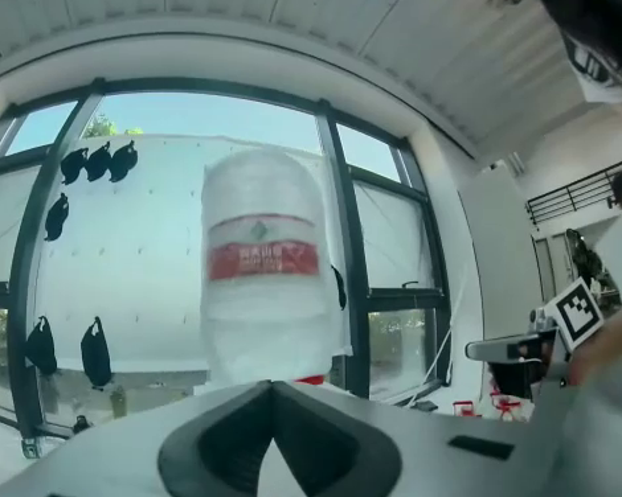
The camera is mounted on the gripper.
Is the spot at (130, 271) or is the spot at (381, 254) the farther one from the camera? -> The spot at (381, 254), it's more distant.
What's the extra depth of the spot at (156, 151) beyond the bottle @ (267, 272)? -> 0.585 m.
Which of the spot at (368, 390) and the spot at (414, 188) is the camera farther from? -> The spot at (414, 188) is the farther one.
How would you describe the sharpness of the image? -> Somewhat soft and blurry.
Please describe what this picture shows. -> A wide-angle view past a gripper shows a large clear plastic water bottle with a red and white label in front of a partly covered window, with black bags hanging beside it.
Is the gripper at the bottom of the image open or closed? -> The gripper appears closed, with the tips of its jaws meeting.
